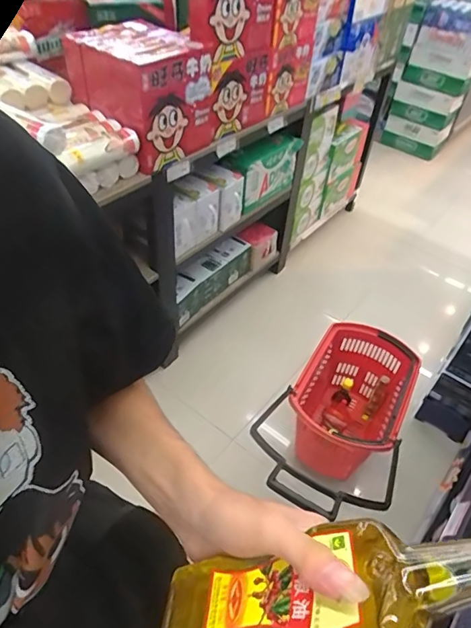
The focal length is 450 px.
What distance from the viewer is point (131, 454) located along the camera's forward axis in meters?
0.374

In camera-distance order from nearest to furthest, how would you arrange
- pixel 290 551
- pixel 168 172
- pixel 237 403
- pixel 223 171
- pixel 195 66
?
1. pixel 290 551
2. pixel 195 66
3. pixel 168 172
4. pixel 223 171
5. pixel 237 403

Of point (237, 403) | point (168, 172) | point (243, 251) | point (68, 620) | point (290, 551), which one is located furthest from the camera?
point (237, 403)

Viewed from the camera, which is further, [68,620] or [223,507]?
[68,620]

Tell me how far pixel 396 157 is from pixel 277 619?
2.826 metres

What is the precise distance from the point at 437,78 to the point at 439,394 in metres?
1.771

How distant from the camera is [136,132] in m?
1.077

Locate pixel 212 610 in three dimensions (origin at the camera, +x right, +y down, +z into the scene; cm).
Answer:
(-1.3, 17.6, 26.9)

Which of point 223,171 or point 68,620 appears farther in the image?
point 223,171

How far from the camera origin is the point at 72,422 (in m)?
0.320

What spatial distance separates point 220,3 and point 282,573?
1.196m

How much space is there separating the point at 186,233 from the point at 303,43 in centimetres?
65.7

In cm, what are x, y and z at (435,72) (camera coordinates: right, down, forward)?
(104.7, -126.2, 237.0)

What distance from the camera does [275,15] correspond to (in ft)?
3.960

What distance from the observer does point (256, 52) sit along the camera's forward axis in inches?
47.64

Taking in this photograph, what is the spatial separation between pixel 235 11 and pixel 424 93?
1776 mm

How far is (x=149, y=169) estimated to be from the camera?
3.763 ft

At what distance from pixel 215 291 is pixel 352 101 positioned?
922 mm

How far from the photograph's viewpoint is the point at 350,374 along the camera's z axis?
5.159 ft

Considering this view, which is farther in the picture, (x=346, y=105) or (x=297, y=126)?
(x=346, y=105)

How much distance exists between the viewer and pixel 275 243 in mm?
1884

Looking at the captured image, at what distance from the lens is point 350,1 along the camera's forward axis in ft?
4.686

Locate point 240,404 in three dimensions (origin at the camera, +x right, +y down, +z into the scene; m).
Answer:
(0.022, 0.387, 1.935)
